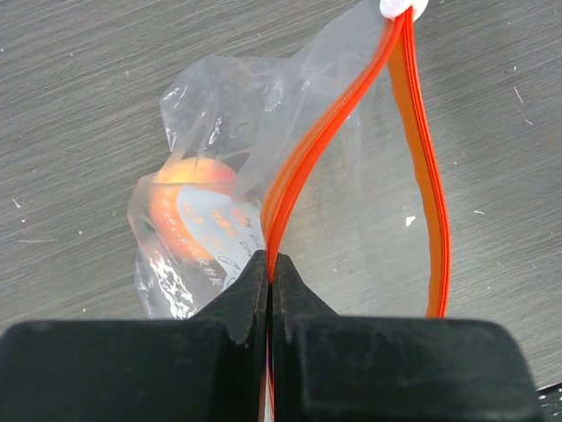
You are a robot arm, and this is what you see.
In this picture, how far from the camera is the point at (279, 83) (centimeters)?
The camera is 34cm from the point at (279, 83).

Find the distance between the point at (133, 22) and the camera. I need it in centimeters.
It's roughly 34cm from the lens.

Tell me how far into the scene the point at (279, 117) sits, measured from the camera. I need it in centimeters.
34cm, roughly.

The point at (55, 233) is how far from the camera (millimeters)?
Approximately 338mm.

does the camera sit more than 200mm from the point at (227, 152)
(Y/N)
Y.

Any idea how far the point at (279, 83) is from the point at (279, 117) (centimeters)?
It's about 3cm.

